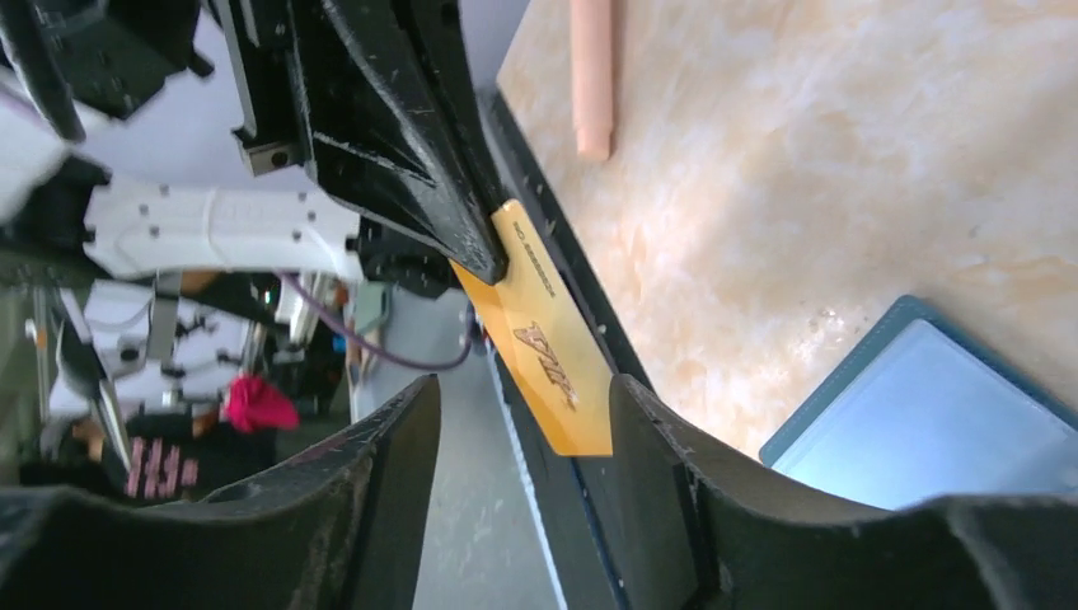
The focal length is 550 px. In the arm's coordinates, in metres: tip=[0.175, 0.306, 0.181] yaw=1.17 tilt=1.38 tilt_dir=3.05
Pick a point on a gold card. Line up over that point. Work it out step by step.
Gold card: at (547, 357)
Where the gripper would land: (844, 425)
Gap right in the image ≈ -0.021 m
Gap up in the image ≈ 0.015 m
Image right, in the arm's axes = (cos(yaw), sin(yaw)) = (cos(1.17), sin(1.17)) = (0.390, 0.921)
Image up, in the arm's axes = (-sin(yaw), cos(yaw)) = (-0.921, 0.390)
Move = gap right × image right + gap up × image up = -0.021 × (0.390, 0.921) + 0.015 × (-0.921, 0.390) = (-0.022, -0.013) m
Target = tip + move = (0.175, 0.306) + (-0.022, -0.013) = (0.153, 0.293) m
Distance to move = √((-0.022)² + (-0.013)²) = 0.026 m
Lined up to begin with (within 0.02 m)? 0.026 ≥ 0.02, so no
